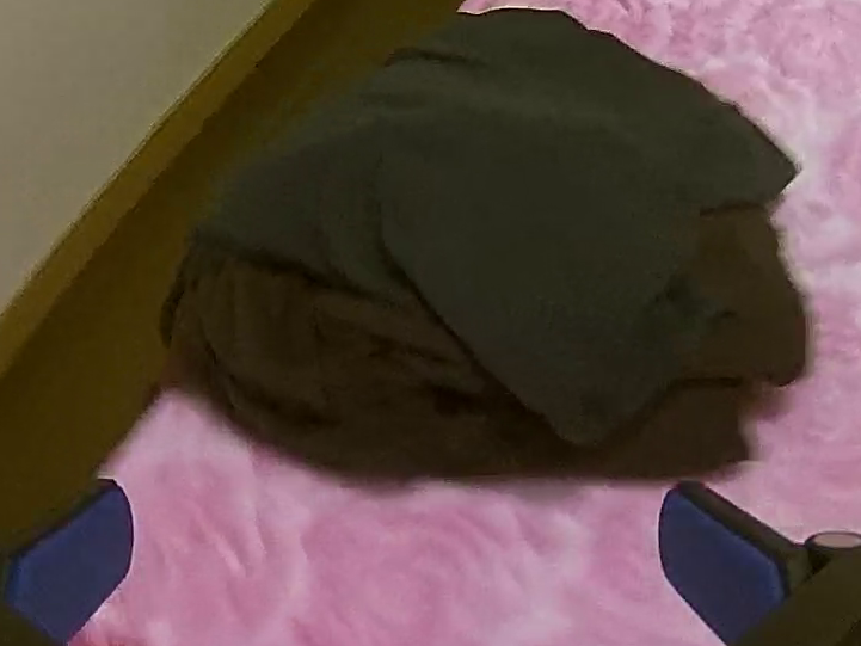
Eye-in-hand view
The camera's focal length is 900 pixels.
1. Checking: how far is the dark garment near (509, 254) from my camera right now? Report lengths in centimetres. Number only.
44.7
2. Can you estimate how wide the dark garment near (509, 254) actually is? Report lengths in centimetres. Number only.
33.2
